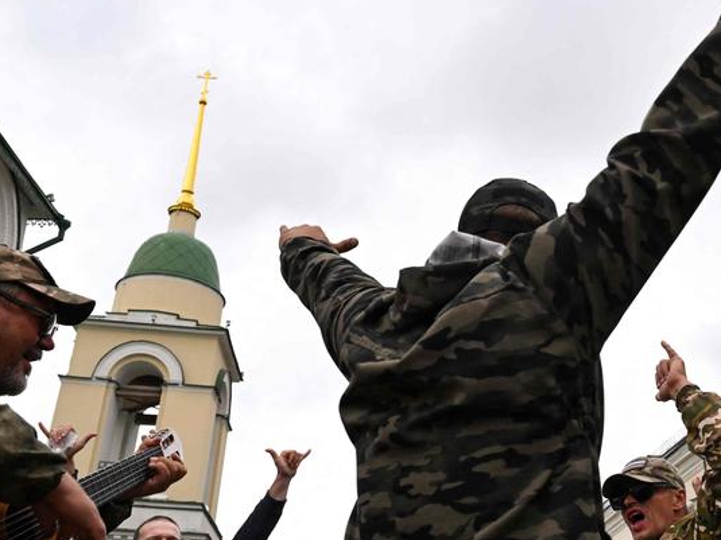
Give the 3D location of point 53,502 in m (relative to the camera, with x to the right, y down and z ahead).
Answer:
(-0.79, 0.60, 2.57)

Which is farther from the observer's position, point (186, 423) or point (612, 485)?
point (186, 423)

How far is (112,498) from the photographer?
13.0ft

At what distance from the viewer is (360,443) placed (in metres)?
2.05

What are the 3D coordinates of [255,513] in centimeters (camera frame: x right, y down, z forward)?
(-53, 123, 492)

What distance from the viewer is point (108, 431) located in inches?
1060

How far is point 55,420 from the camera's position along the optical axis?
2658 cm

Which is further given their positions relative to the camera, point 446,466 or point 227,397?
point 227,397

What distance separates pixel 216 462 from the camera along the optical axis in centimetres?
2804

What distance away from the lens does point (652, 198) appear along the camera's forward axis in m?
1.80

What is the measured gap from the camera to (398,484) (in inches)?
74.0

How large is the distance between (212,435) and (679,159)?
26.1m

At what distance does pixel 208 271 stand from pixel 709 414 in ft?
91.5

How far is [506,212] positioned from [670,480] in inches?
98.3

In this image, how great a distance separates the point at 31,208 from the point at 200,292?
10.9 metres

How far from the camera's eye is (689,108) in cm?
182

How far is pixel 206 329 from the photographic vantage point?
1090 inches

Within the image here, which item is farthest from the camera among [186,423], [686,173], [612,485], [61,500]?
[186,423]

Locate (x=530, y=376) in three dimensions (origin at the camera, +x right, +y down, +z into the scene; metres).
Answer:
(0.32, 0.20, 1.82)

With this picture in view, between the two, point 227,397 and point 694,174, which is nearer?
point 694,174

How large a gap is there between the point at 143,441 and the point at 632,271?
306 centimetres

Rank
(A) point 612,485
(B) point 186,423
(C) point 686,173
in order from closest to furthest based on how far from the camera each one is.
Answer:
1. (C) point 686,173
2. (A) point 612,485
3. (B) point 186,423

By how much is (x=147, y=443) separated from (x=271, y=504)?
0.90m
